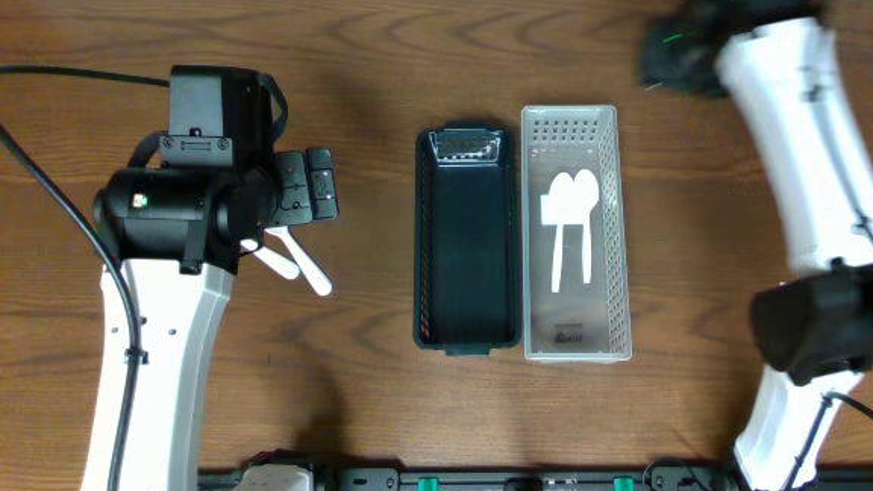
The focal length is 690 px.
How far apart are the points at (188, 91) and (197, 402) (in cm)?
20.6
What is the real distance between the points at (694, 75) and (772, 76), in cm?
16.8
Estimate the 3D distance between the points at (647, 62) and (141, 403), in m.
0.53
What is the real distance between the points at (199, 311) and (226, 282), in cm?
3.3
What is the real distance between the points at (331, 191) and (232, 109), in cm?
15.3
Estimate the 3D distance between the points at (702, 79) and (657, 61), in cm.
4.9
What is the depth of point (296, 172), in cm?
60.3
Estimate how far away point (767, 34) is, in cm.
49.3
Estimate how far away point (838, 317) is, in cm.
46.1
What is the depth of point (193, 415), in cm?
42.2
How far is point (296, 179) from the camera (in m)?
0.60
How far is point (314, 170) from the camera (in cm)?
63.0
